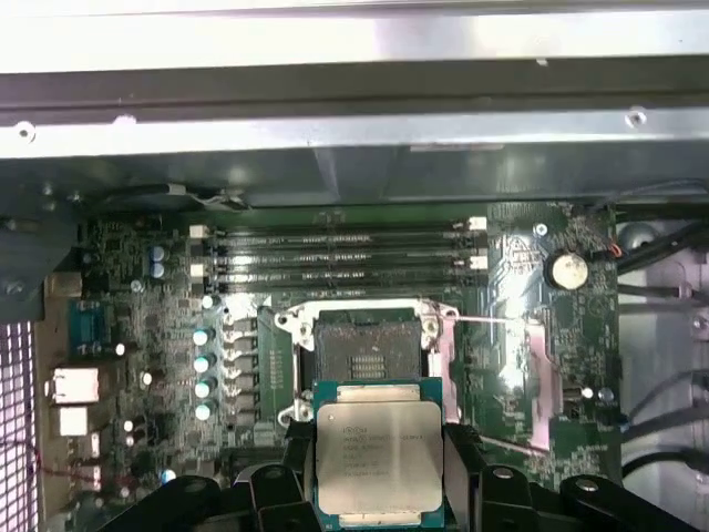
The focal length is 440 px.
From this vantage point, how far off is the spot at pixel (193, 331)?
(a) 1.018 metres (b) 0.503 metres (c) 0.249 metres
(c)
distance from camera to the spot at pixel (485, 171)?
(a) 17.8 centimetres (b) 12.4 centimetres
(a)
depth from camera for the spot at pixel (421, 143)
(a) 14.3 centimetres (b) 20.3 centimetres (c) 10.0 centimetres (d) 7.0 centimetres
(c)
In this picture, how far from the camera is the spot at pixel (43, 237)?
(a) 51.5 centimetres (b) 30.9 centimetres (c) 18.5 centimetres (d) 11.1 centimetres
(c)
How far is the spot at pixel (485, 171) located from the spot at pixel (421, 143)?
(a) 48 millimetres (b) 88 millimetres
(b)
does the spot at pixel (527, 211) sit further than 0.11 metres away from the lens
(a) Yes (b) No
(a)
